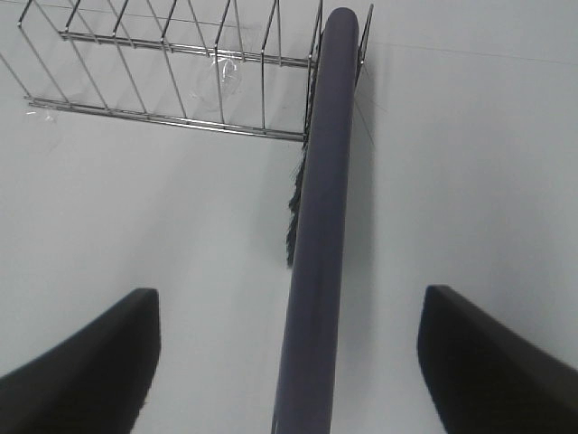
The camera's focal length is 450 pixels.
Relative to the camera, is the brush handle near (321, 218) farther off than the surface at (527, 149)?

no

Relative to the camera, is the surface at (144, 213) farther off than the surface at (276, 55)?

no

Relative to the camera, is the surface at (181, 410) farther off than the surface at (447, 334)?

yes

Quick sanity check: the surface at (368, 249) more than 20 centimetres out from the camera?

yes

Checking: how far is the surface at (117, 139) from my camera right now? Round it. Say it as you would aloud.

forty-three centimetres

